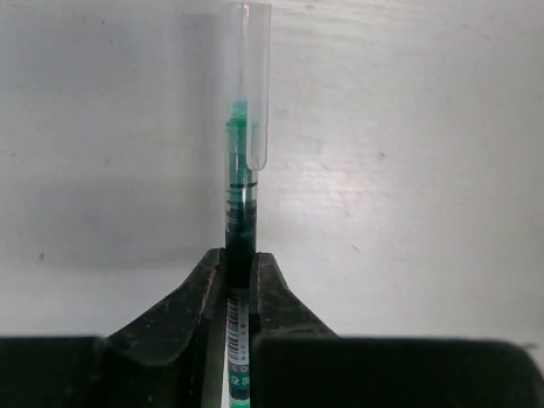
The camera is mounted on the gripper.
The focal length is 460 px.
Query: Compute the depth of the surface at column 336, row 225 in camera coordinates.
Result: Roughly 17.7 cm.
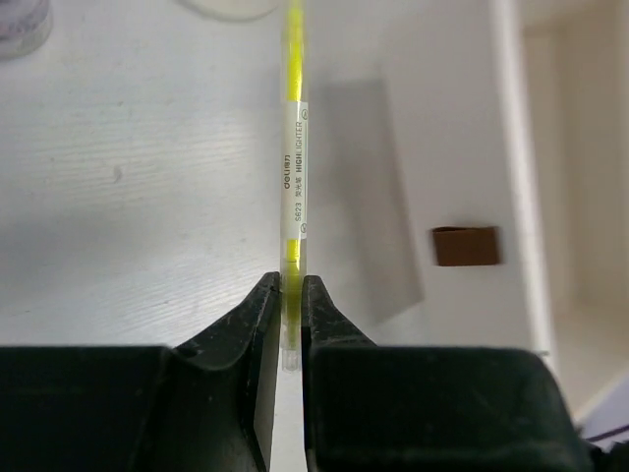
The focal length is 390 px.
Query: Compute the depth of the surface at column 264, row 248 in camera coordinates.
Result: Roughly 28.5 cm.
